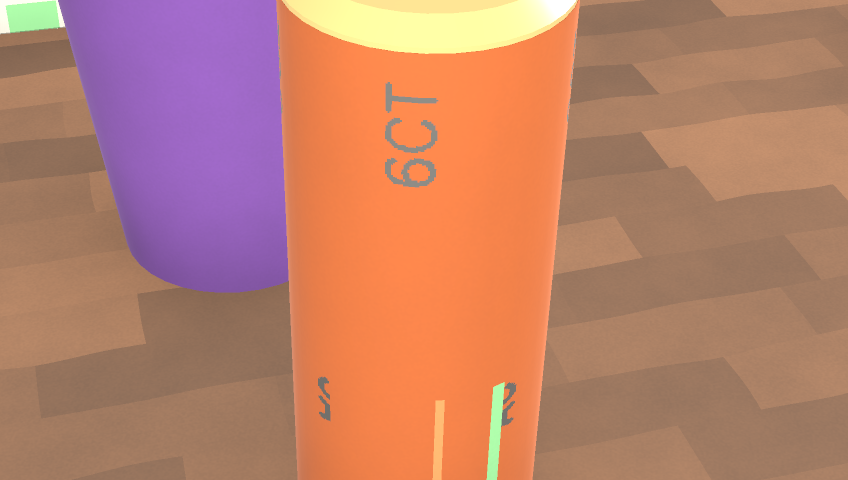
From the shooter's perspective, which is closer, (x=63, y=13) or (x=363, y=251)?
(x=363, y=251)

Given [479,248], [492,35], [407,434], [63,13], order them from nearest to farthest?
[492,35] → [479,248] → [407,434] → [63,13]

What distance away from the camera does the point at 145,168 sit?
353mm

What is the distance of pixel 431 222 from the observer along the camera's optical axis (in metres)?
0.24

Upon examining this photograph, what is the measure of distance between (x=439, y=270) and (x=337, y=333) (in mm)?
27

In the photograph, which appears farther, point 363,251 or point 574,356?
point 574,356

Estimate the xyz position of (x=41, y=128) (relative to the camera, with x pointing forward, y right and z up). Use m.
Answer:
(0.441, -0.120, 0.035)

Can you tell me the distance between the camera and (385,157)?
23.6cm

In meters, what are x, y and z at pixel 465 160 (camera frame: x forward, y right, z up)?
(0.236, 0.007, 0.013)

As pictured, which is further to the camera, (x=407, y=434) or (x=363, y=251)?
(x=407, y=434)

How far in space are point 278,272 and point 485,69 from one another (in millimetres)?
163

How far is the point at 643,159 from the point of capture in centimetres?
43.5

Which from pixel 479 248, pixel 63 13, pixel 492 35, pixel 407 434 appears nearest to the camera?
pixel 492 35

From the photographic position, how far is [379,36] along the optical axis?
0.22 meters

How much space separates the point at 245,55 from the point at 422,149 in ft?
0.34

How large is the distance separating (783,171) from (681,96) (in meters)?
0.05

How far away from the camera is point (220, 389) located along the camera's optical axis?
1.140ft

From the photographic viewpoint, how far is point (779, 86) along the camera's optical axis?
0.47 meters

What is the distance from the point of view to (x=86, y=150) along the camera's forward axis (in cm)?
43.2

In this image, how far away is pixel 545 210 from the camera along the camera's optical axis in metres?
0.26

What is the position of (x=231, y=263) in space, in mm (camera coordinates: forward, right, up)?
(370, -51, -6)

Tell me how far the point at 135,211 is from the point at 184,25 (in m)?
0.07

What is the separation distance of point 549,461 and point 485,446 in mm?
53
